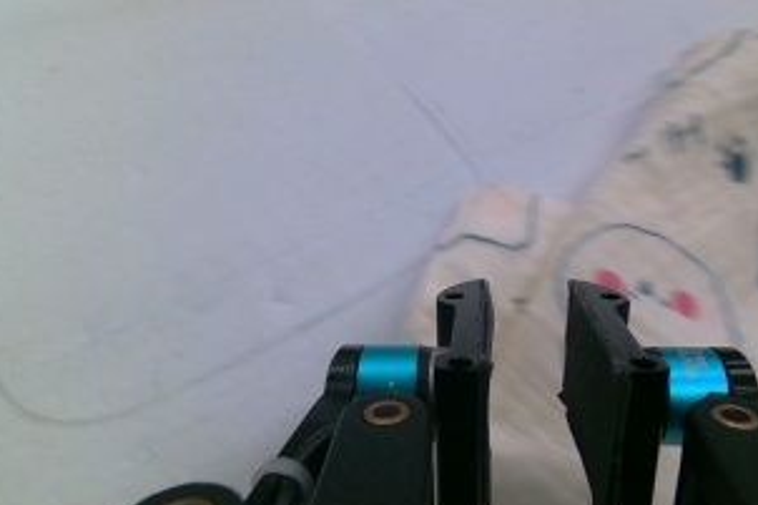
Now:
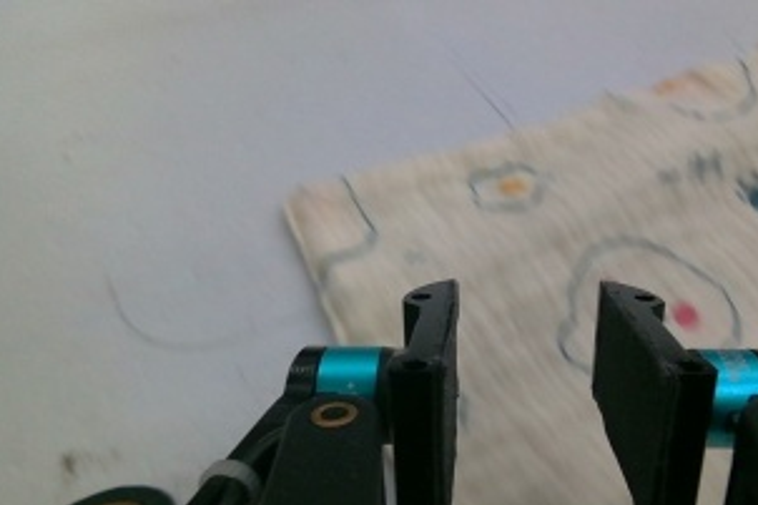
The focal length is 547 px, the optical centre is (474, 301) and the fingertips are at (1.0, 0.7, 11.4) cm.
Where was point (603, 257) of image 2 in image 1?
[587, 248]
